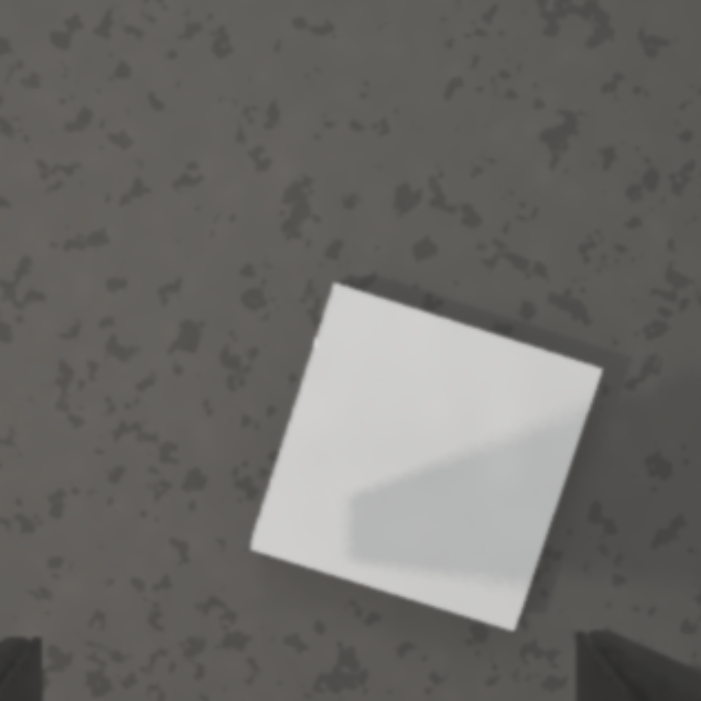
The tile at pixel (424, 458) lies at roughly 15.7cm from the camera.
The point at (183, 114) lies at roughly 15.4cm from the camera.
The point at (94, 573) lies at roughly 16.3cm from the camera.
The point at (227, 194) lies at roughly 15.6cm from the camera.
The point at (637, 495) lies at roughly 16.9cm from the camera.
